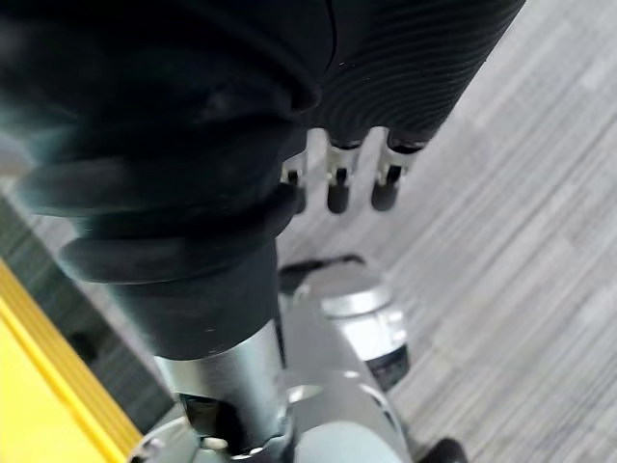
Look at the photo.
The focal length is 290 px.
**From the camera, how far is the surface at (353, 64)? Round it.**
Around 7cm.

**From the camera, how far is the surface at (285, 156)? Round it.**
Around 7cm.

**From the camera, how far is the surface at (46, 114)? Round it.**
Around 5cm.

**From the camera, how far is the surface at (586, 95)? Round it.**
Around 55cm.

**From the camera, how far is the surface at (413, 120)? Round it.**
Around 10cm.

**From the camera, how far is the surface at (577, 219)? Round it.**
Around 55cm.

